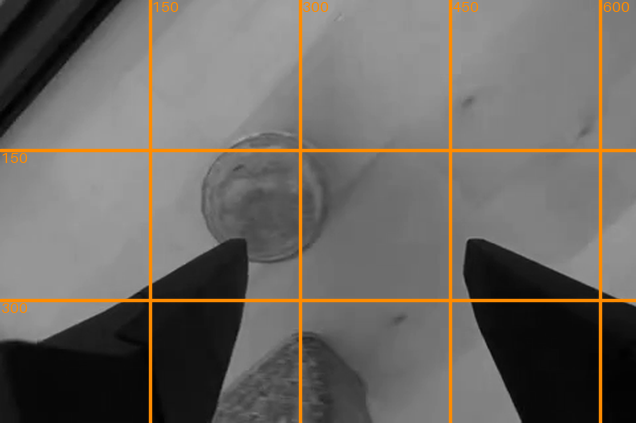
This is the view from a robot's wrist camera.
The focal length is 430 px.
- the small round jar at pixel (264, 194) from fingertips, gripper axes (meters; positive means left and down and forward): 0.024, -0.013, 0.014
